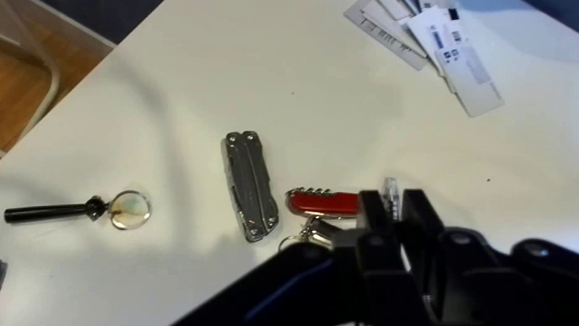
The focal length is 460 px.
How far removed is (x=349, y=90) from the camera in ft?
1.503

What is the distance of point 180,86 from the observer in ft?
1.415

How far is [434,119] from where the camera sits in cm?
45.9

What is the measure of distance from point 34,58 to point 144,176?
1.070 metres

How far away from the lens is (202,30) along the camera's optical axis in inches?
18.10

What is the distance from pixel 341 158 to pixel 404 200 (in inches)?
10.49

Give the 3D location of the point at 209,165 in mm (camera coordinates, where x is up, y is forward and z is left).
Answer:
(-2, 407, 70)

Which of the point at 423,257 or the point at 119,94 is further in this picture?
the point at 119,94

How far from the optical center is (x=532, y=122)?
0.473 metres

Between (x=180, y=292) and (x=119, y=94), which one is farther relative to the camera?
(x=119, y=94)

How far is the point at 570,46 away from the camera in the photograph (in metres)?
0.521

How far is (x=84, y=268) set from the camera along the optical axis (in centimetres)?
35.5

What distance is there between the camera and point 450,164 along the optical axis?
44.2 cm

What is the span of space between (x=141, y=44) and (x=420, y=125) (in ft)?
0.926

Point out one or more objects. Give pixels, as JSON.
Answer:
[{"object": "pen", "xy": [390, 186]}]

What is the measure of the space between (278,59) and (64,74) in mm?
955

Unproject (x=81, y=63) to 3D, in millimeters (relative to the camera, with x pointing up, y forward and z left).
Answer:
(262, 1239, 549)
